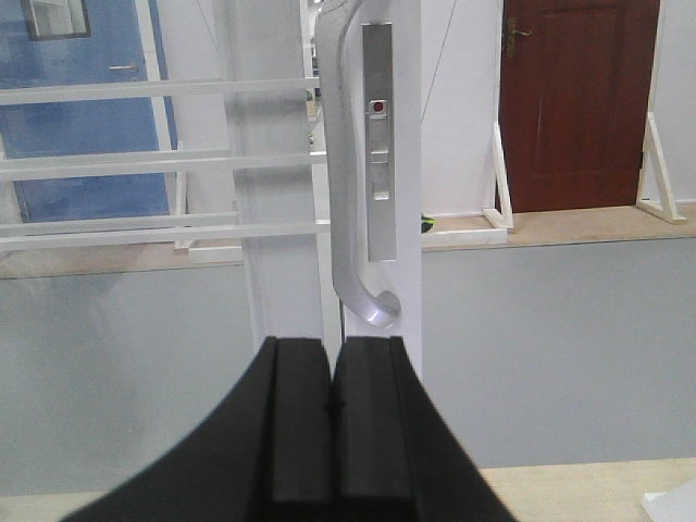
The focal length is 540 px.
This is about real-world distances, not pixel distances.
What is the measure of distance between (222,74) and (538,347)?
1.650m

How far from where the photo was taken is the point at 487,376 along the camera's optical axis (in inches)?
65.98

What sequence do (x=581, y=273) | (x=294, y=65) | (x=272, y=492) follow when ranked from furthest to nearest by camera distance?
(x=581, y=273), (x=294, y=65), (x=272, y=492)

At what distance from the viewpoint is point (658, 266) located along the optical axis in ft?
7.992

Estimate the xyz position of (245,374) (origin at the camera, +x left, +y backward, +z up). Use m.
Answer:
(0.017, -0.098, -0.025)

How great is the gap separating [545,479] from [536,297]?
1.055 meters

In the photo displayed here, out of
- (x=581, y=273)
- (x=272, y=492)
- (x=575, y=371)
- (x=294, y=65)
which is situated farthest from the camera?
(x=581, y=273)

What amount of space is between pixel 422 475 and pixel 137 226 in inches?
19.59

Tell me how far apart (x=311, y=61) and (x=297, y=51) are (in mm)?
15

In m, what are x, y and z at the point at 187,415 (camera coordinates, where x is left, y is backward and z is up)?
(0.165, -0.598, -0.195)

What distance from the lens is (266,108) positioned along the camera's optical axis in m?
0.482

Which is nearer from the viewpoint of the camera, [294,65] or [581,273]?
[294,65]

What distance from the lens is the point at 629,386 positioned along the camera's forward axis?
1.603m

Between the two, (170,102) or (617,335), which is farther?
(617,335)

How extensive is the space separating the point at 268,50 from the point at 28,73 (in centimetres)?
21.0

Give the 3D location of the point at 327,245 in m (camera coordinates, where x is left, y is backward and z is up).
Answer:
(0.009, -0.511, -0.005)

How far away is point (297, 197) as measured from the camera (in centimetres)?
50.2

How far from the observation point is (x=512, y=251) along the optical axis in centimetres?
270.5

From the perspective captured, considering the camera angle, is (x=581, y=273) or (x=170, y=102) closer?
(x=170, y=102)

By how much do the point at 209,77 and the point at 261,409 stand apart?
0.438 meters

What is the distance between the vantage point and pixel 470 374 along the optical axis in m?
1.687

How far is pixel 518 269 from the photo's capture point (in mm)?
2498

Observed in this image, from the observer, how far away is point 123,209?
0.518 meters
